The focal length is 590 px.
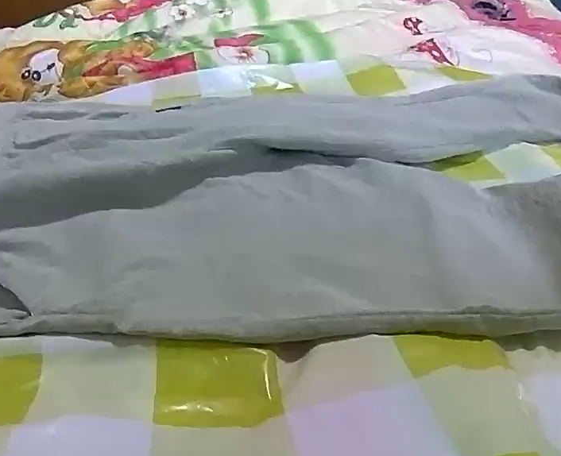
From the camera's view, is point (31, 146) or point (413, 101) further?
point (413, 101)

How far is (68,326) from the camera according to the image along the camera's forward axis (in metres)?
0.277

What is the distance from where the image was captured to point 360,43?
798 millimetres

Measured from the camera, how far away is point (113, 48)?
80.7 cm

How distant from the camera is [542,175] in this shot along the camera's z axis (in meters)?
0.451

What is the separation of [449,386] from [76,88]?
623mm

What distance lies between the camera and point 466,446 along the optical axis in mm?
195

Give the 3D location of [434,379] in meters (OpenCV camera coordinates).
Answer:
(0.065, 0.060, 0.236)

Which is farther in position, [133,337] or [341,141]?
[341,141]

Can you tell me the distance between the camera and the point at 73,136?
0.441 meters

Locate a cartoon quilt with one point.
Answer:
(137, 39)

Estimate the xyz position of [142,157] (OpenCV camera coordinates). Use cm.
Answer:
(-9.5, -5.1, 40.9)

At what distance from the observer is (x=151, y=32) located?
1010 mm

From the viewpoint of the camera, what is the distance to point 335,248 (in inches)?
13.50

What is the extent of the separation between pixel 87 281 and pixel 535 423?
0.235m

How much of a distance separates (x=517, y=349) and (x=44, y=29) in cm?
105.5

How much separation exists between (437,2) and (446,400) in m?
1.027

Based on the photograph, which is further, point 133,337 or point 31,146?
point 31,146

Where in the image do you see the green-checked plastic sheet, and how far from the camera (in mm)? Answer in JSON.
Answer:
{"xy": [89, 412], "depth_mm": 230}
